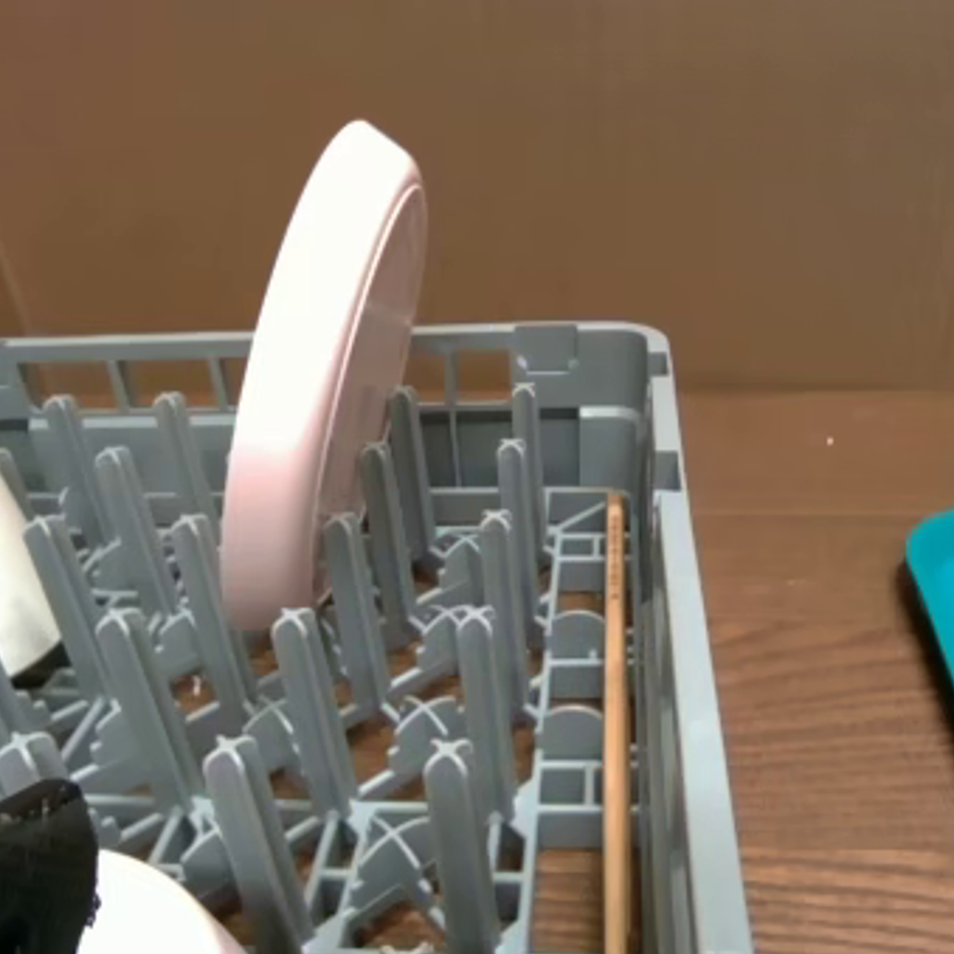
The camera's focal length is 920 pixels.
the chopstick seen at (614, 747) L-R distance from jaws: 0.025 m right
the chopstick seen at (614, 747) offset from fingertips along pointing direction: 0.161 m
